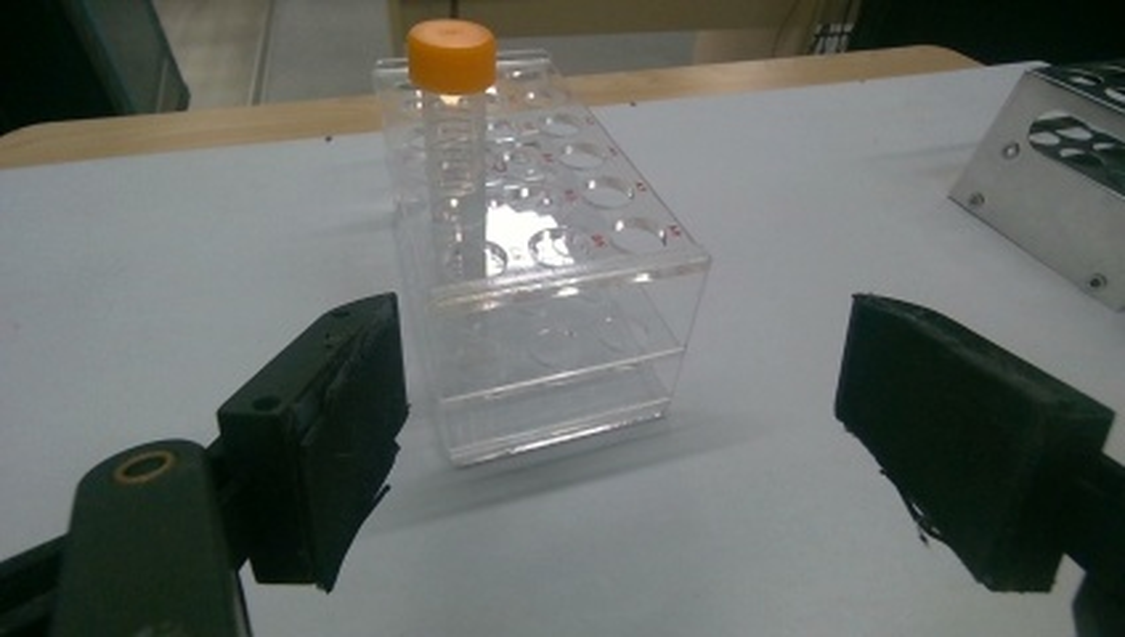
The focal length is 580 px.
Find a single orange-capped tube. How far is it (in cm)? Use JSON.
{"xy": [452, 80], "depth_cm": 13.5}
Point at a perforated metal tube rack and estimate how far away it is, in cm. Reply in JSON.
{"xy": [1059, 171], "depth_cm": 27.5}
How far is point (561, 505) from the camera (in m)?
0.182
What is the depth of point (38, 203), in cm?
28.1
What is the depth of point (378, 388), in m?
0.084
